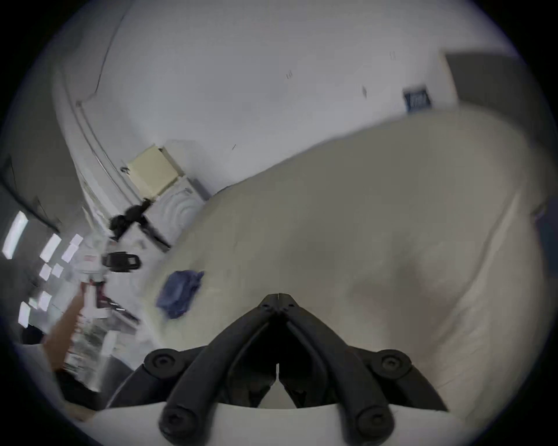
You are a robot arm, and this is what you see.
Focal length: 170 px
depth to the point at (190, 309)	39 cm.
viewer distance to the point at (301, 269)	33 cm.
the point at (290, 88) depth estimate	75 cm.
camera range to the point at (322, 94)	73 cm.
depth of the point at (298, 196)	57 cm.
